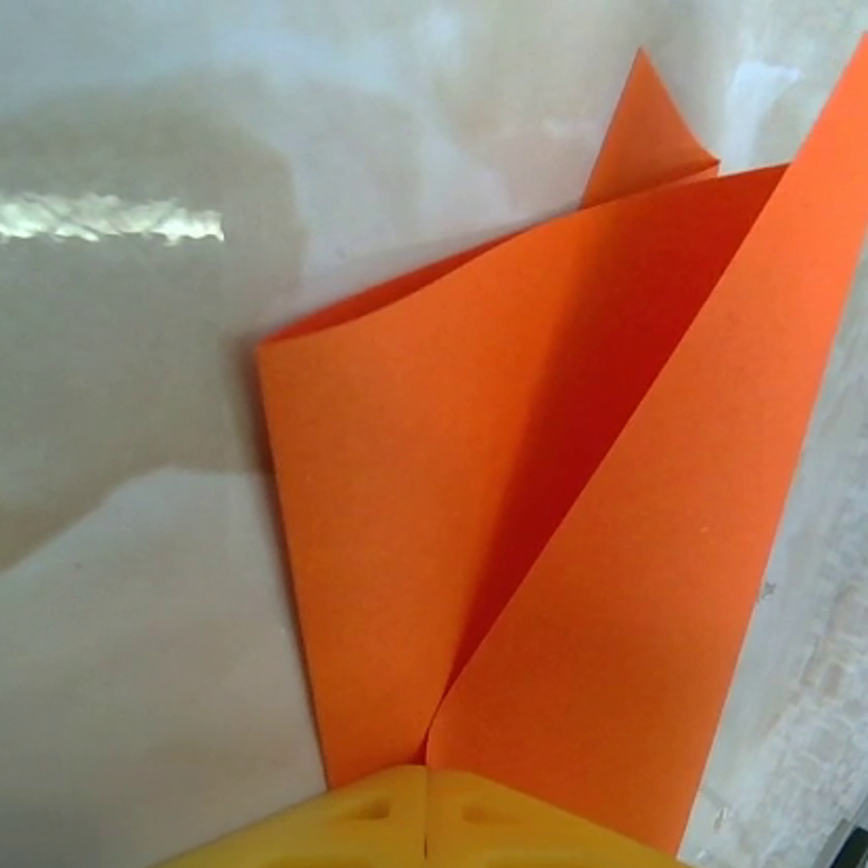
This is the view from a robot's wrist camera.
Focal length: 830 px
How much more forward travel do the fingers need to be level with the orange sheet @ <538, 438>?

approx. 1.4 cm

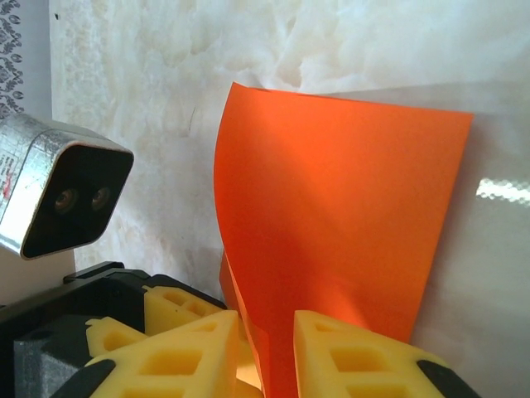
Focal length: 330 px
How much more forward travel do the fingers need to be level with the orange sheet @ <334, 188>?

approx. 2.5 cm

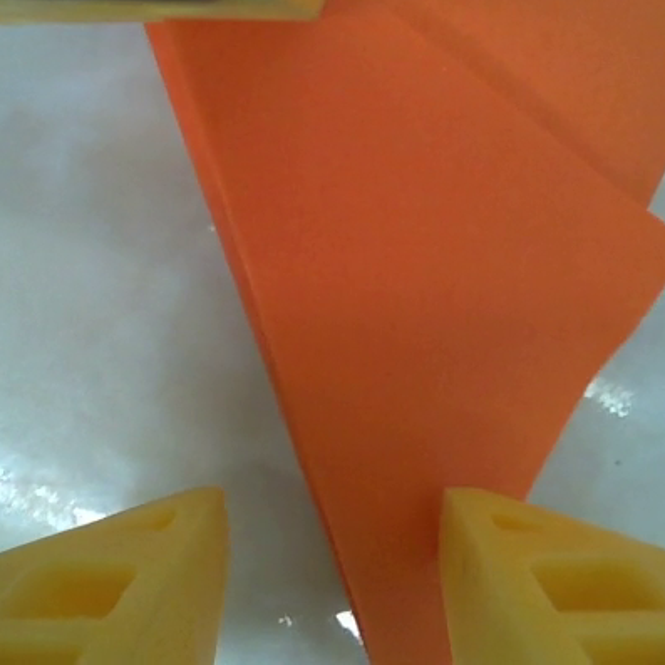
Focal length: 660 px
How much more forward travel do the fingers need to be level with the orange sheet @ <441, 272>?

approx. 2.3 cm

